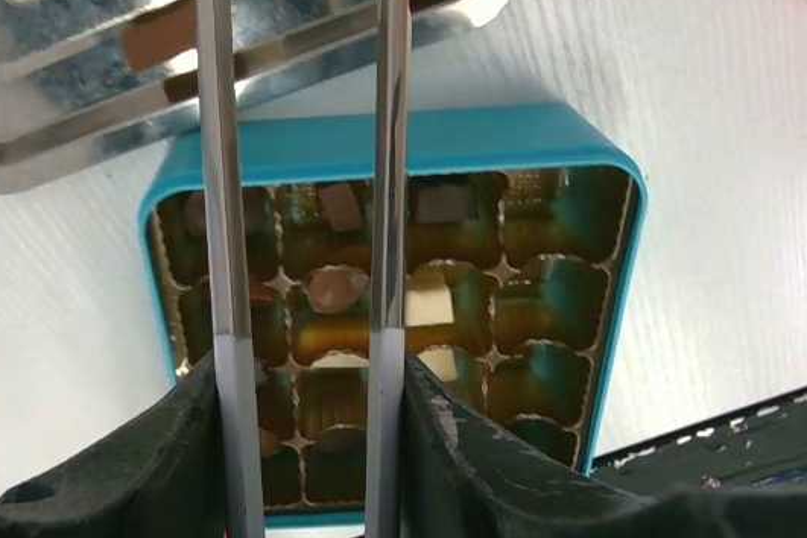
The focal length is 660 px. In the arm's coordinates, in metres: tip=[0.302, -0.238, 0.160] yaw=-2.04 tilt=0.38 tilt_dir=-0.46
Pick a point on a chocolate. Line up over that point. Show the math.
Chocolate: pixel (339, 204)
Where the gripper would land: (314, 149)
Gap right in the picture ≈ 0.011 m
Gap up in the picture ≈ -0.015 m
Picture right, in the arm's axes = (cos(yaw), sin(yaw)) = (cos(-2.04), sin(-2.04)) = (-0.452, -0.892)
Picture up, in the arm's axes = (-sin(yaw), cos(yaw)) = (0.892, -0.452)
Move = gap right * picture right + gap up * picture up = 0.011 * (-0.452, -0.892) + (-0.015) * (0.892, -0.452) = (-0.018, -0.003) m
Goal = tip + move = (0.302, -0.238) + (-0.018, -0.003) = (0.284, -0.241) m
Length of the move = sqrt((-0.018)^2 + (-0.003)^2) = 0.018 m
Lined up to begin with (within 0.02 m)? 0.018 < 0.02, so yes
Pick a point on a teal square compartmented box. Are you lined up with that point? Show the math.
Teal square compartmented box: pixel (526, 189)
Where the gripper would land: (314, 149)
Gap right in the picture ≈ 0.085 m
Gap up in the picture ≈ -0.009 m
Picture right, in the arm's axes = (cos(yaw), sin(yaw)) = (cos(-2.04), sin(-2.04)) = (-0.452, -0.892)
Picture up, in the arm's axes = (-sin(yaw), cos(yaw)) = (0.892, -0.452)
Move = gap right * picture right + gap up * picture up = 0.085 * (-0.452, -0.892) + (-0.009) * (0.892, -0.452) = (-0.046, -0.072) m
Goal = tip + move = (0.302, -0.238) + (-0.046, -0.072) = (0.256, -0.310) m
Length of the move = sqrt((-0.046)^2 + (-0.072)^2) = 0.085 m
Lined up (within 0.02 m)? 0.085 >= 0.02, so no
